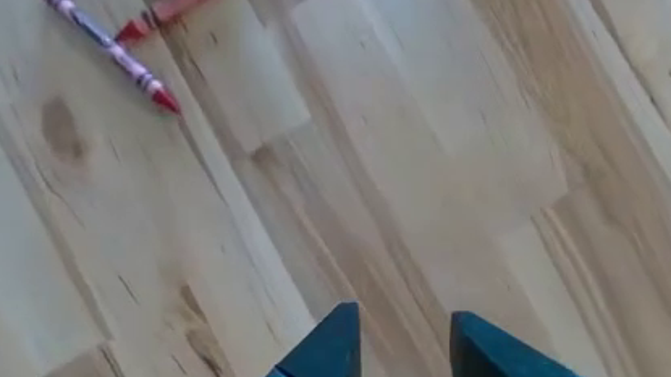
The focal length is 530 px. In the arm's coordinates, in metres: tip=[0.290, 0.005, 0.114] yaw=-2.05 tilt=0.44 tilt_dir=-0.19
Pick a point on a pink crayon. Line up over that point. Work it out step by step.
Pink crayon: pixel (104, 41)
Going straight down, the gripper lands at: (429, 299)
Offset right in the image ≈ -0.150 m
Offset up in the image ≈ 0.120 m
Image right, in the arm's axes = (cos(yaw), sin(yaw)) = (cos(-2.05), sin(-2.05)) = (-0.461, -0.887)
Image up, in the arm's axes = (-sin(yaw), cos(yaw)) = (0.887, -0.461)
Move = offset right × image right + offset up × image up = -0.150 × (-0.461, -0.887) + 0.120 × (0.887, -0.461) = (0.176, 0.078) m
Target = tip + move = (0.290, 0.005) + (0.176, 0.078) = (0.466, 0.083) m
Length of the move = √(0.176² + 0.078²) = 0.193 m
Lined up to begin with (within 0.02 m)? 0.193 ≥ 0.02, so no
